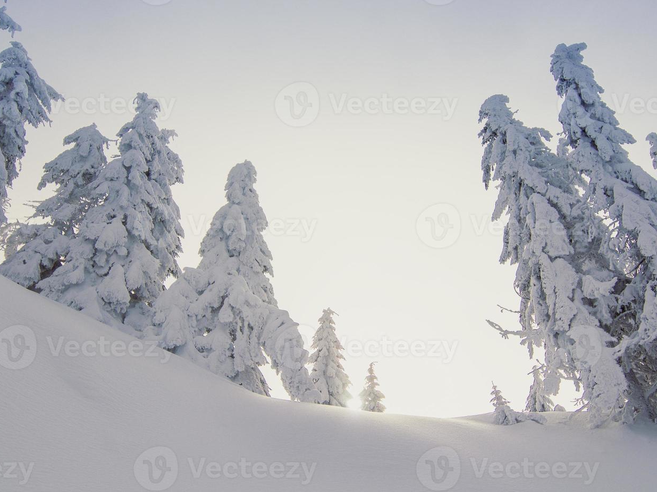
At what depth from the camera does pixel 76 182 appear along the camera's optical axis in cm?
1826

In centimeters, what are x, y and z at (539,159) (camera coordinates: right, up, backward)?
(787, 324, -1492)

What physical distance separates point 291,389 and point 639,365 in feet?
39.7

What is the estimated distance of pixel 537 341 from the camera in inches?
545

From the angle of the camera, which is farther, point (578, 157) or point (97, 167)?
point (97, 167)

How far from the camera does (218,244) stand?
786 inches

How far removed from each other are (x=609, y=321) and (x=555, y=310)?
5.04 ft

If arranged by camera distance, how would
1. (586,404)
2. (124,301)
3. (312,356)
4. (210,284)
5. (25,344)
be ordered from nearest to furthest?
1. (25,344)
2. (586,404)
3. (124,301)
4. (210,284)
5. (312,356)

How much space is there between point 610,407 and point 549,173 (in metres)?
8.07

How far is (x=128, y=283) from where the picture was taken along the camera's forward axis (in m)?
16.1

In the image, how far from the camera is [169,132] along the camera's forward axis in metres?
20.1

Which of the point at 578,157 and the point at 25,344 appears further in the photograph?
the point at 578,157

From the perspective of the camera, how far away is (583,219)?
13565mm

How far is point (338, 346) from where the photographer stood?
84.3 ft

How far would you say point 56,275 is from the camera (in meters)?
15.7

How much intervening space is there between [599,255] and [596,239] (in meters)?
0.53

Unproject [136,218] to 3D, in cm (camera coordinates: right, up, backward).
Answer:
(-801, 116, -1689)

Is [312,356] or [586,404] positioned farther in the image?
[312,356]

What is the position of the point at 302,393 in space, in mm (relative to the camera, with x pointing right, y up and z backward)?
(-1068, -5934, -16239)

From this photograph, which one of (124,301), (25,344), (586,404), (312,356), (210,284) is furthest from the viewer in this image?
(312,356)

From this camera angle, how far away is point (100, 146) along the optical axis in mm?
18734

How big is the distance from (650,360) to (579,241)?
411 cm

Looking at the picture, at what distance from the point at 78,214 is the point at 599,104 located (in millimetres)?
21186
